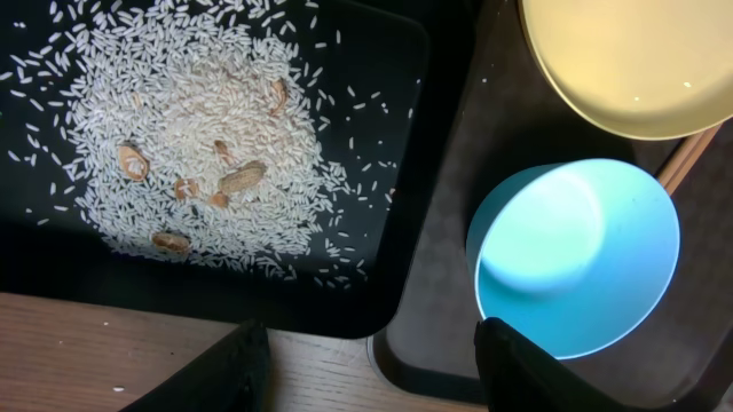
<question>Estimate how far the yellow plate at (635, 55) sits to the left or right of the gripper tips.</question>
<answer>16.0 cm right</answer>
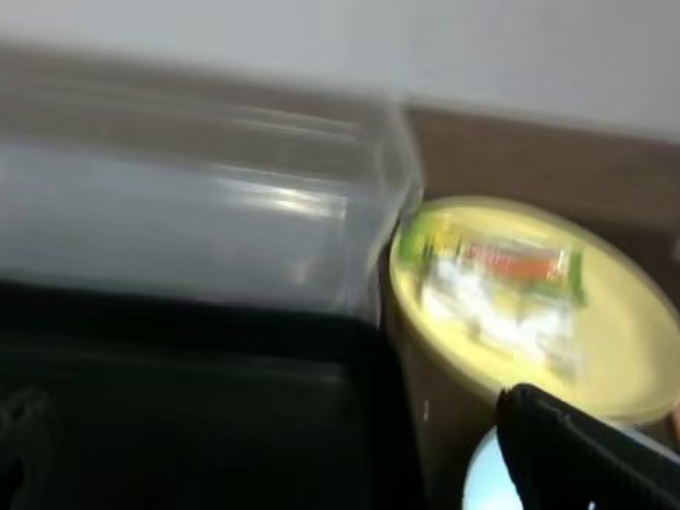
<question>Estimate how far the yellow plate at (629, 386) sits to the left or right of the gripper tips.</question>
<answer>21.1 cm right</answer>
